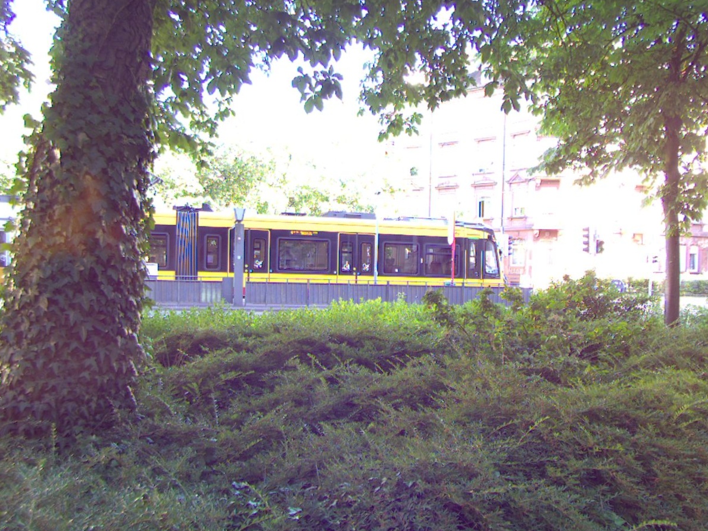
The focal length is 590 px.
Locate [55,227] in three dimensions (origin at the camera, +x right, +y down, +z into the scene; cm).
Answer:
(-166, -20, 322)

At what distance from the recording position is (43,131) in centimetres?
325

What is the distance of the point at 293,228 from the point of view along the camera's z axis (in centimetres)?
2212

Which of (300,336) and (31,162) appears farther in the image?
(300,336)

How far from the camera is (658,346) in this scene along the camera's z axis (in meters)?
5.81

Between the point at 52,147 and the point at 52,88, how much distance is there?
0.35 m

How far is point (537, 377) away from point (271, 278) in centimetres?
1546

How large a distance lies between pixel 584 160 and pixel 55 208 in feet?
37.3

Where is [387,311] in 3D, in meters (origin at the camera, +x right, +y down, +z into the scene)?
(0.53, 0.70, 9.25)

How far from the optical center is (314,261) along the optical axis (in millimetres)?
24752

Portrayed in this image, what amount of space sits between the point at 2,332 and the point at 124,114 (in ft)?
4.54

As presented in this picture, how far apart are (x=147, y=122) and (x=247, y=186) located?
35212 mm

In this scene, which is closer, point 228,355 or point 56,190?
point 56,190

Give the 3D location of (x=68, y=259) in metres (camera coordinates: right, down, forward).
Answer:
(-1.59, -0.03, 3.22)

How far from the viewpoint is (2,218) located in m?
3.38

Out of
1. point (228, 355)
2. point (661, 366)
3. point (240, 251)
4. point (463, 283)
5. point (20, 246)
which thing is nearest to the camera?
point (20, 246)

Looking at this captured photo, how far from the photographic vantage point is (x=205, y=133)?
7.20 meters

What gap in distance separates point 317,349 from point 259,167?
29.9 m

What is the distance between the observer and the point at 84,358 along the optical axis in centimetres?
329

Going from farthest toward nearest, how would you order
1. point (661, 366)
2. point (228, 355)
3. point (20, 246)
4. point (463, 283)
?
1. point (463, 283)
2. point (661, 366)
3. point (228, 355)
4. point (20, 246)

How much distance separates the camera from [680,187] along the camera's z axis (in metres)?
9.74

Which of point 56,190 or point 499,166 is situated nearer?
point 56,190

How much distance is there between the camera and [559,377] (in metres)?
4.64
